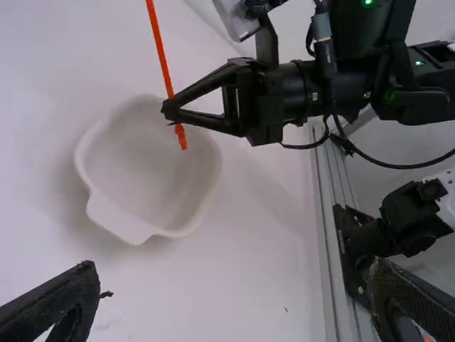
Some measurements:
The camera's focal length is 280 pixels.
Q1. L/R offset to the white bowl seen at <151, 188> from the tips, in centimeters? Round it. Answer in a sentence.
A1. To line the gripper up with the white bowl seen at <151, 188>, it needs to move 10 cm to the left.

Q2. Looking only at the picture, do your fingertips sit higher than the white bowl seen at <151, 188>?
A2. No.

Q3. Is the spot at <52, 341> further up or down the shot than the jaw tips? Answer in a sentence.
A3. In the shot, the spot at <52, 341> appears further down.

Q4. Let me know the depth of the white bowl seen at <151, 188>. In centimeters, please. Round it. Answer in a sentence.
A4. Relative to the camera, the white bowl seen at <151, 188> sits at a depth of 33 cm.

